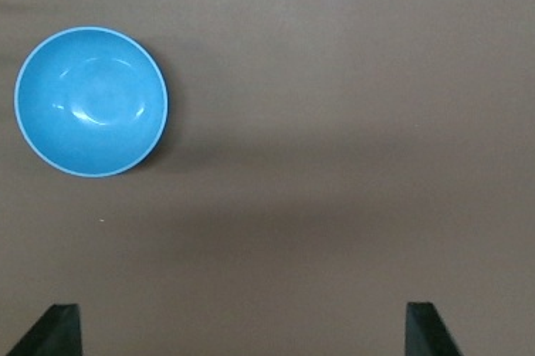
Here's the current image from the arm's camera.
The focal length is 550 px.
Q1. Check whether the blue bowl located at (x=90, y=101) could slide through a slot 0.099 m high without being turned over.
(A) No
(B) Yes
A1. (B)

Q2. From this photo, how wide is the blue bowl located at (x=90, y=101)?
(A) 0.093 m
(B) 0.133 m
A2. (B)

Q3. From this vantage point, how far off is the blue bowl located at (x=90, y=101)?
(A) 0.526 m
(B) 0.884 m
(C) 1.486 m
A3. (A)

